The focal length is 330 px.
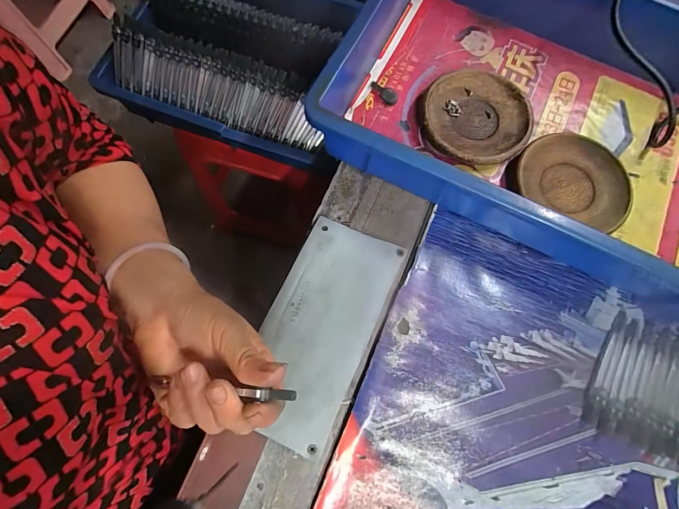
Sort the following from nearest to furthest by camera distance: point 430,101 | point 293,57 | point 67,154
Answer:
point 67,154 → point 430,101 → point 293,57

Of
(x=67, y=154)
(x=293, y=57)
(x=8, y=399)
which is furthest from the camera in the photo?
(x=293, y=57)

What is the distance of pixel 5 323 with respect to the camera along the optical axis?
0.172m

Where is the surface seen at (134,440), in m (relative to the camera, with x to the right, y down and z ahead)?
(-0.166, 0.151, 0.268)

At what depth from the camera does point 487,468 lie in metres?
0.285

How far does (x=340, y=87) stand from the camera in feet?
1.206

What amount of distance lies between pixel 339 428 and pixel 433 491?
0.093m

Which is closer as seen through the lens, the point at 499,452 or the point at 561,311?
the point at 499,452

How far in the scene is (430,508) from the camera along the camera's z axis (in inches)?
10.84

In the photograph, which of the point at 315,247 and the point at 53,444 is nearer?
the point at 53,444

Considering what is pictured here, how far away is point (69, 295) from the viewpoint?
0.200m

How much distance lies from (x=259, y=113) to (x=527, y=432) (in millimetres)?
499

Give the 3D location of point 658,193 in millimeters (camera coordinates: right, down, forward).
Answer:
(334, -64, 347)

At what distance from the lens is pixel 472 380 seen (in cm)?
30.4

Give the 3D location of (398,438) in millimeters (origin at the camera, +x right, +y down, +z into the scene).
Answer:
(51, 161, 288)

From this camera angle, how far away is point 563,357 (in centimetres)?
31.2

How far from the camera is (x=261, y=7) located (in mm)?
553

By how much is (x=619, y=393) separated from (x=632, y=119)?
0.292 m

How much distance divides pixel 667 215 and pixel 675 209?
1.2cm

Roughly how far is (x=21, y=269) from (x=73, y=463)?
12.4cm

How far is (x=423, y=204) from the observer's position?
0.346 m

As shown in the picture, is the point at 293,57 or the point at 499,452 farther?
the point at 293,57

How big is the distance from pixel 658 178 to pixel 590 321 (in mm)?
178
